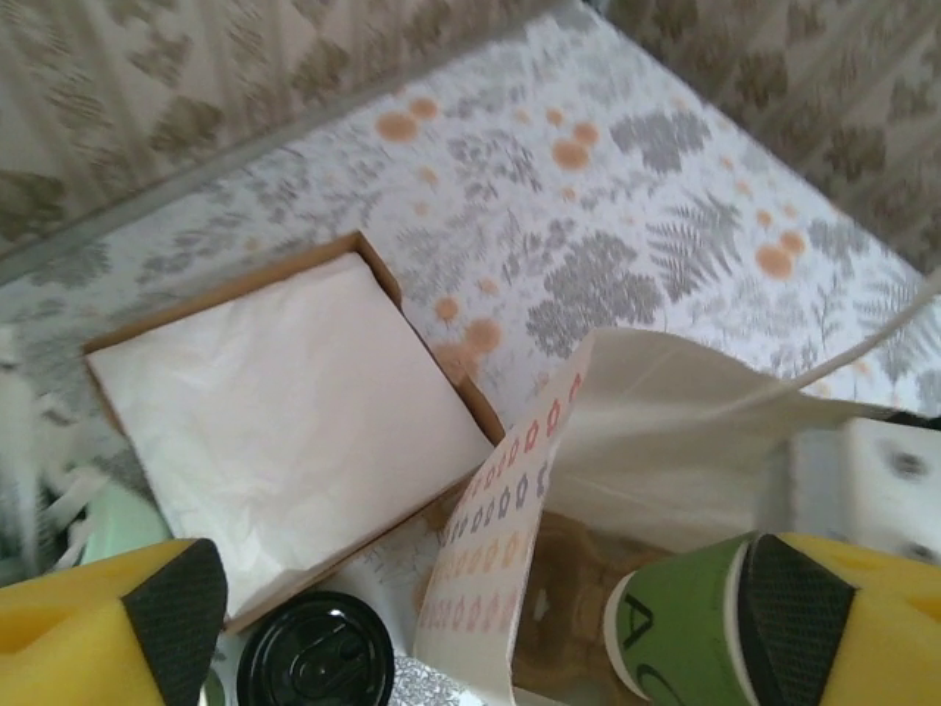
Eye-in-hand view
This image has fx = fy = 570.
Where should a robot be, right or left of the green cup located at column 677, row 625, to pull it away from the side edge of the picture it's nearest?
left
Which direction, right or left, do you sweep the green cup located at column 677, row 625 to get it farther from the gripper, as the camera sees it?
right
